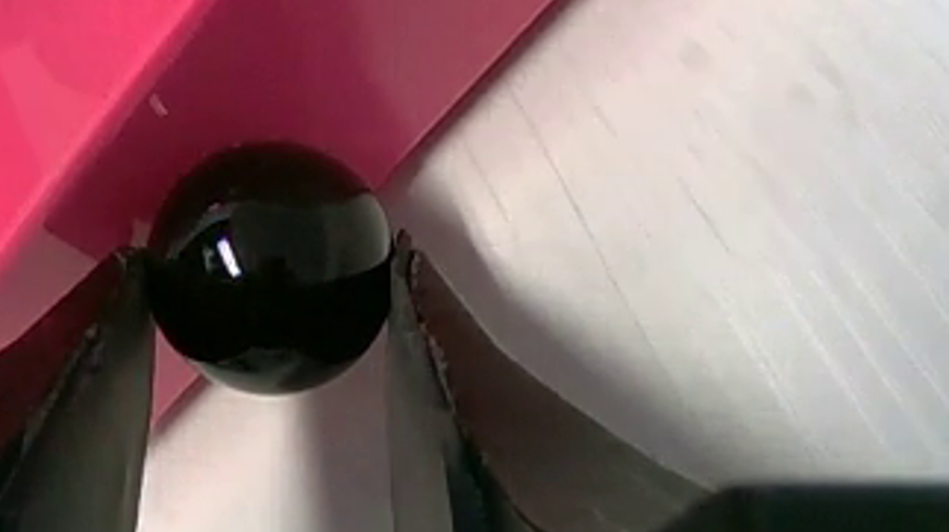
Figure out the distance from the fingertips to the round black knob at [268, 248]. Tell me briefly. 0.9 in in a straight line.
